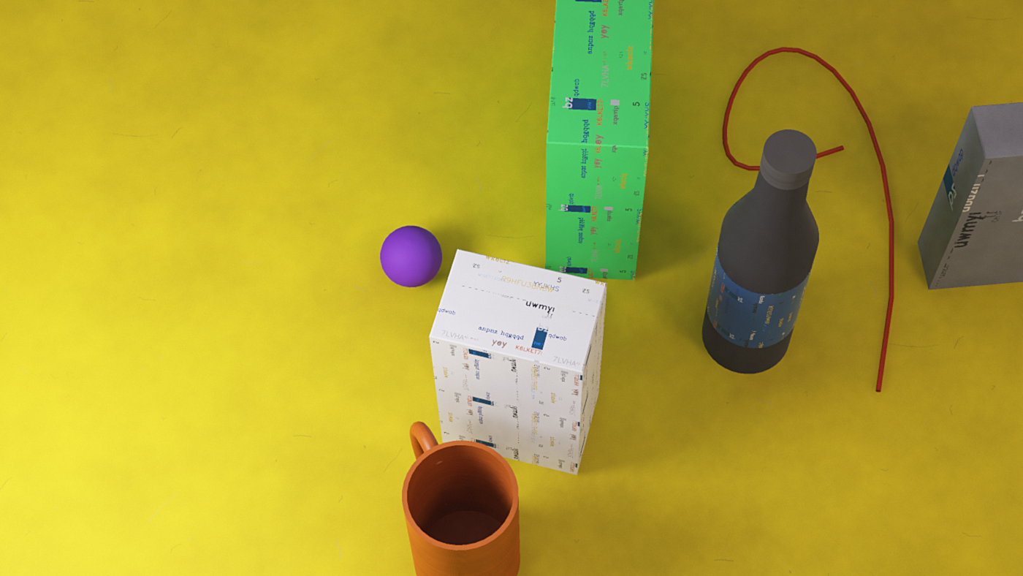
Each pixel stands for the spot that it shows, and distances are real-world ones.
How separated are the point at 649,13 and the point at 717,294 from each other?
0.604ft

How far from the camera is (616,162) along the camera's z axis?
1051mm

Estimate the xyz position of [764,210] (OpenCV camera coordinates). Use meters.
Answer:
(0.148, -0.046, 0.994)

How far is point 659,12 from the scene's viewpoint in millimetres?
1293

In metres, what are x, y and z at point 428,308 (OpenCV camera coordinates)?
(-0.057, 0.014, 1.177)

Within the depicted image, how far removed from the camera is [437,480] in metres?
1.043

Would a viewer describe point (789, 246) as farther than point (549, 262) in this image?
No

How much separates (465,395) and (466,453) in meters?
0.047

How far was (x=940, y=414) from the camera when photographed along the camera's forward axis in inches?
44.63

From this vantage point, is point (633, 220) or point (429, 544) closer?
point (429, 544)

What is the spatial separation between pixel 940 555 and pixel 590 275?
0.982 feet

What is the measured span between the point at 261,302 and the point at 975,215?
48.3 centimetres

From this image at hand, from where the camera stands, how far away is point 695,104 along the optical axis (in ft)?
4.113

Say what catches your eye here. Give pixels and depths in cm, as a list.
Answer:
- box [598,136]: 103.9 cm
- mug [460,509]: 109.8 cm

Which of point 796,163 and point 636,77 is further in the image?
point 636,77

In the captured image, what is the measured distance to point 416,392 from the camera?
114.6cm

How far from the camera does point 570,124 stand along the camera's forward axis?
41.06 inches

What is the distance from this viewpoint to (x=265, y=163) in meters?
1.234
